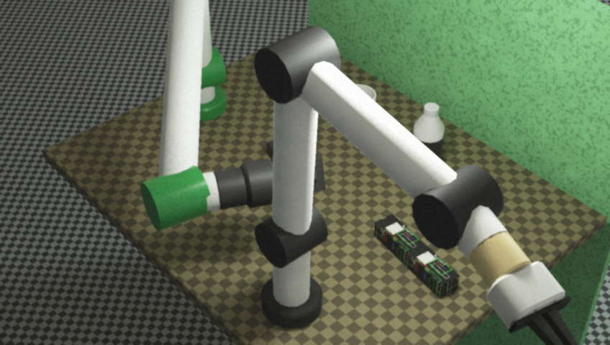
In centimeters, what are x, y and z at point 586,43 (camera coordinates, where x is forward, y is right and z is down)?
(171.1, 53.7, -24.6)

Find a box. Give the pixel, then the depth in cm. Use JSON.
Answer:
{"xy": [416, 256], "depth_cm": 167.1}

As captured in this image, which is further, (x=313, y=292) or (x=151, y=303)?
(x=151, y=303)

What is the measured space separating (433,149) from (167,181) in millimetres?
591

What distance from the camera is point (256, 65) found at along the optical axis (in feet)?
4.172

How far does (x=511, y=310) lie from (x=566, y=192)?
0.876m

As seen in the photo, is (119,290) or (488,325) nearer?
(488,325)

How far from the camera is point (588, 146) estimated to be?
71.57 inches

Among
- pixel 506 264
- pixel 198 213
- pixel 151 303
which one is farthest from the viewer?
pixel 151 303

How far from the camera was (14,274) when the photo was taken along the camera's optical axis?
2.708 meters

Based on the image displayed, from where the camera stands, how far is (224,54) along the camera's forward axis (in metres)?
3.635

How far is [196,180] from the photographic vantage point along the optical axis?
154.5cm

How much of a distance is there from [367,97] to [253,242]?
0.594m

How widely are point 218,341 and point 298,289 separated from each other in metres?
1.026

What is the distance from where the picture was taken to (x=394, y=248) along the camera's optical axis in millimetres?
1714

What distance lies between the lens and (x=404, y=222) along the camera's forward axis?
179.6 centimetres

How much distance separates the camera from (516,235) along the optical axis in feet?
5.805

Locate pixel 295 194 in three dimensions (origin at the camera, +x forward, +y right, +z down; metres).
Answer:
(1.402, -0.015, 0.034)
